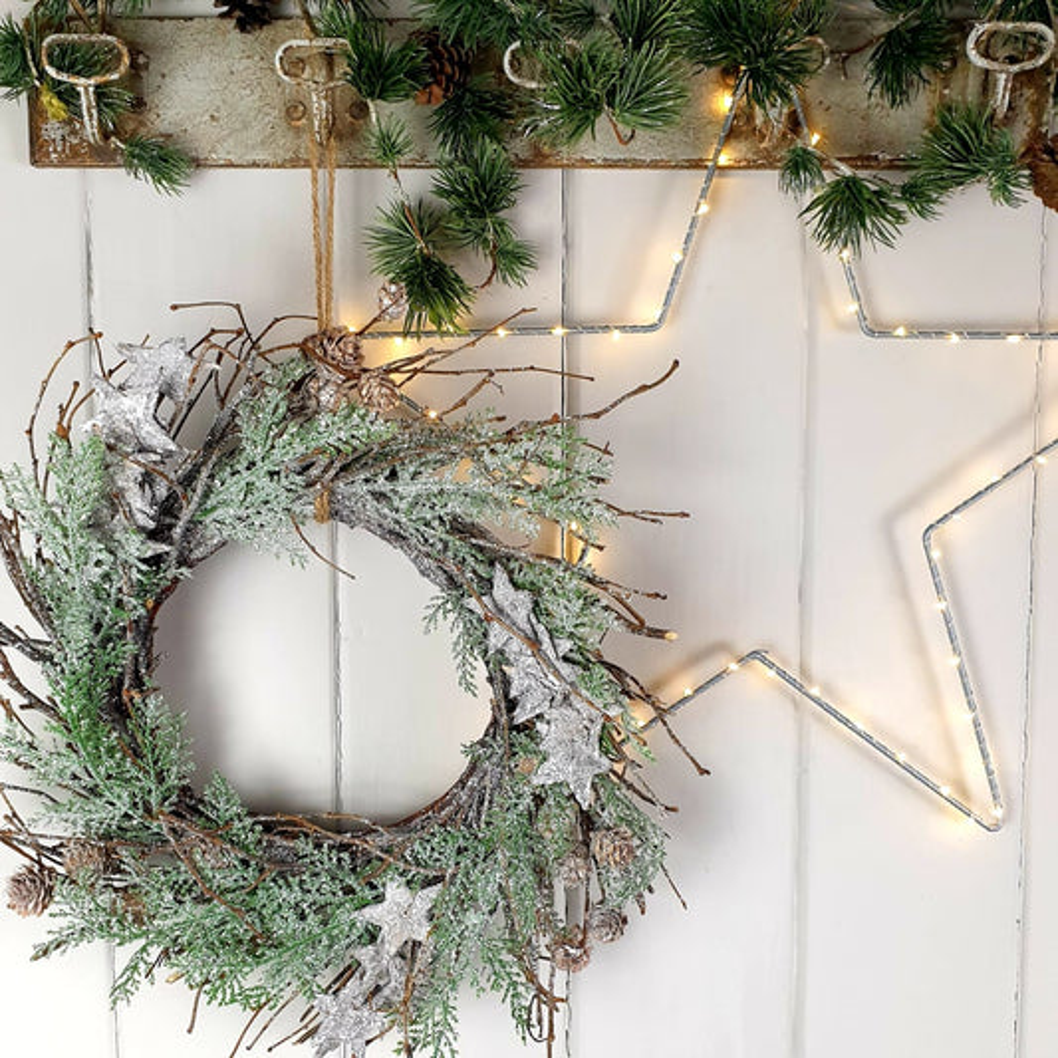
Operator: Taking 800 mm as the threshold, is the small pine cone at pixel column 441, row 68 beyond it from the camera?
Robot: Yes.
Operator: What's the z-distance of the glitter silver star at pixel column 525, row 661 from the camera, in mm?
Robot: Roughly 1011 mm.
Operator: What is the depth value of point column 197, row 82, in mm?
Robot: Roughly 1065 mm.
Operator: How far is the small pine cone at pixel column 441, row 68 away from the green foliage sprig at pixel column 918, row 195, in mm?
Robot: Roughly 316 mm.
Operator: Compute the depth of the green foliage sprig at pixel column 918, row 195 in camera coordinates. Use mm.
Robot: Roughly 1036 mm.
